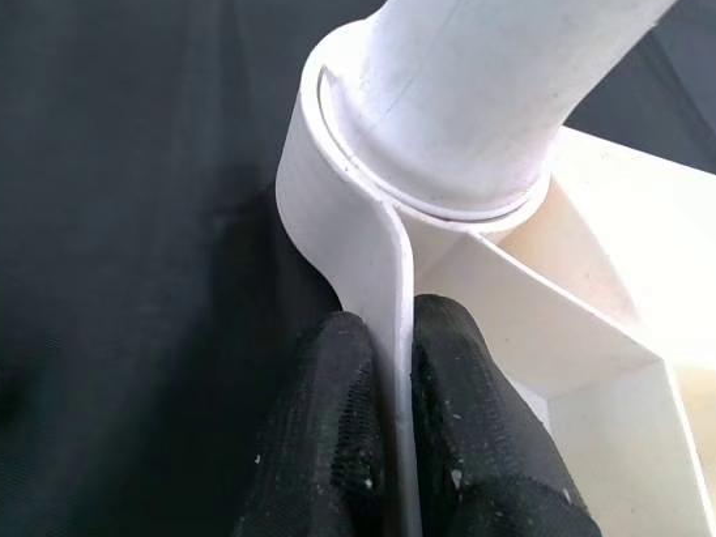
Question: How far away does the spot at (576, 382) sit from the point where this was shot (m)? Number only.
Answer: 0.146

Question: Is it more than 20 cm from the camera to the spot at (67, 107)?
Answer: No.

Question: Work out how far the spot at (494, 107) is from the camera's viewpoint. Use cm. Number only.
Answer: 9.1

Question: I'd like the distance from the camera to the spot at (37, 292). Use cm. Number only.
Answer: 12.1

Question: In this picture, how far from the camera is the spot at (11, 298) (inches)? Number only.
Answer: 4.7

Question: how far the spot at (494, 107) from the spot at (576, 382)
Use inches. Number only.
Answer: 3.5

